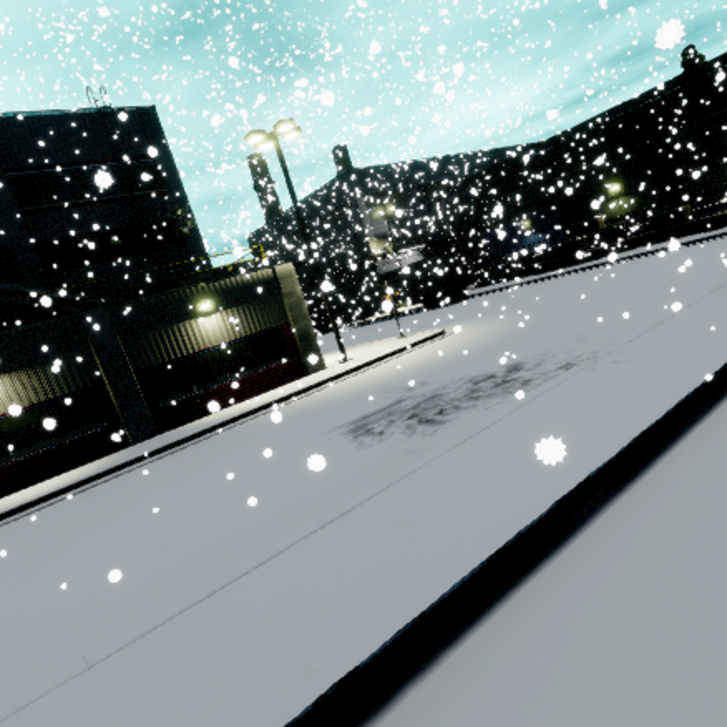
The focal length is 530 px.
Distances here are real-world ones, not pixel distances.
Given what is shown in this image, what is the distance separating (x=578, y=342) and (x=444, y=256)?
3174 centimetres

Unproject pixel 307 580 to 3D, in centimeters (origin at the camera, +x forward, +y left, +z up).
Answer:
(536, 59, -229)

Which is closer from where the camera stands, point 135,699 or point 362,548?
point 135,699

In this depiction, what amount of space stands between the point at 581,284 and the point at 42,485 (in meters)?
25.7

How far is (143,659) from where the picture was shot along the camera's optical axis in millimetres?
4787

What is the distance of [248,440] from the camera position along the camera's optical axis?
14.9m

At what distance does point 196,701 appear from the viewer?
13.0 ft

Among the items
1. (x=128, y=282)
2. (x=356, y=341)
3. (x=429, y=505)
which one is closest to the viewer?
(x=429, y=505)

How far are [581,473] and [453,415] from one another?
5.08m

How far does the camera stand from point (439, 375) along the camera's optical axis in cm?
1566

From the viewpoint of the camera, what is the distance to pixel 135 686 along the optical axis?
4392 mm

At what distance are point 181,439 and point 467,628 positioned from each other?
46.9 ft

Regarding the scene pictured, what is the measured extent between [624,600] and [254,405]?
16287 mm

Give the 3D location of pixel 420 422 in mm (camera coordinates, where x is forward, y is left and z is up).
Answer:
(11199, -1208, -1305)

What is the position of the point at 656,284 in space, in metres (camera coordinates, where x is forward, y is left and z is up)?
(20.18, -10.89, 2.81)

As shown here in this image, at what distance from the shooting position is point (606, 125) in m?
46.1

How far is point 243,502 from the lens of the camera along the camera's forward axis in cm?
952

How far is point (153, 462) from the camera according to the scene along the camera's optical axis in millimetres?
16056

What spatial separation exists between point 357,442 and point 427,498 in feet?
15.6

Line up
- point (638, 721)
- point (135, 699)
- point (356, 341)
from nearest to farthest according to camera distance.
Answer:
point (638, 721) → point (135, 699) → point (356, 341)

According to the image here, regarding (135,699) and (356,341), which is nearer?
(135,699)

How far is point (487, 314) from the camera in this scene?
28033mm
